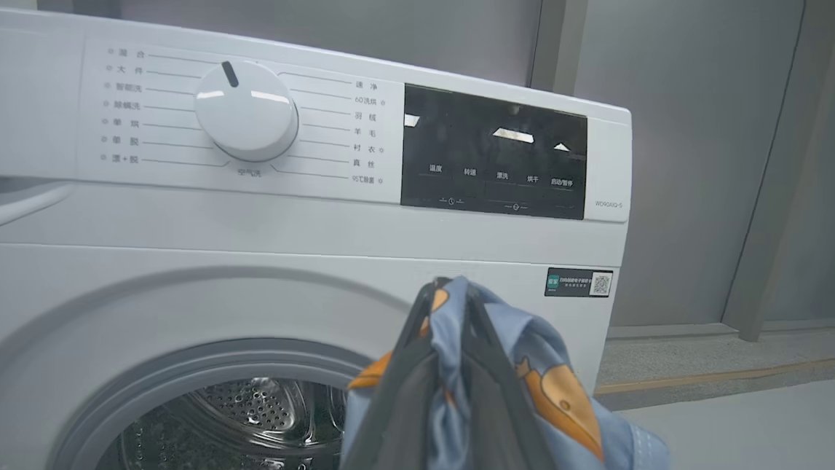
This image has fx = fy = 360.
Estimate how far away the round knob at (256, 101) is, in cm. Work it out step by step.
True size ≈ 5.6 cm
Opposite edges: (214, 140), (280, 81)
Size in pixels = sqrt((280 - 214)^2 + (140 - 81)^2) = 89 px
Depth = focal length * true size / size in pixels = 360 * 5.6 / 89 = 22.7 cm
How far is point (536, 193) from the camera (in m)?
0.28
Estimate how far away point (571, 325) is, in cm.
30.5
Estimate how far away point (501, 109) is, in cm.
27.5
